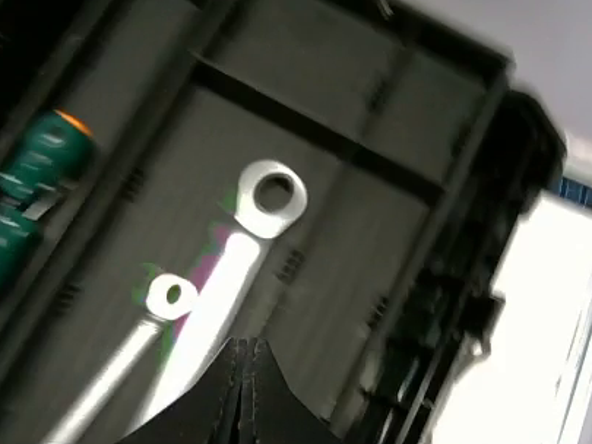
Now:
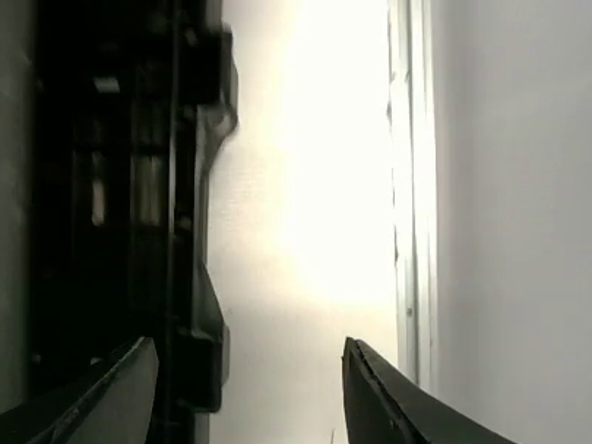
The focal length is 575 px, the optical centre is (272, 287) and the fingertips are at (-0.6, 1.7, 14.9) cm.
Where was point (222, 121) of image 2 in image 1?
[478, 348]
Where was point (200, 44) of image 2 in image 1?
[479, 298]
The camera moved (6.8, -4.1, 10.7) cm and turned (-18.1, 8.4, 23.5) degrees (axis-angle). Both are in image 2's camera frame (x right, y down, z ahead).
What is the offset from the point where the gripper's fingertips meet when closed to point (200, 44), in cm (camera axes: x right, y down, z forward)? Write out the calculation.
Same point in image 1: (479, 298)
Lens distortion: small
Without the rotation = (479, 298) rotated by (18.1, -8.4, -23.5) degrees = (349, 49)
Disparity in x = 349 − 200 = 149 px
Pixels from centre = 349 − 272 = 77 px
Depth = (focal length × move right − pixels from centre × move ahead) ÷ disparity = (575 × 6.8 − 77 × 10.7) ÷ 149 = (3910 − 823.9) ÷ 149 = 3086.1 ÷ 149 = 20.7 cm
Right of the camera = (x − centre x) × depth ÷ focal length = (200 − 272) × 20.7 ÷ 575 = -2.6 cm
Down from the camera = (y − centre y) × depth ÷ focal length = (44 − 287) × 20.7 ÷ 575 = -8.7 cm
From the fingertips = (right, down, depth) − fingertips = (-2.6, -8.7, 20.7) − (-0.6, 1.7, 14.9) = (-2.0, -10.4, 5.8) cm
Between the fingers? no
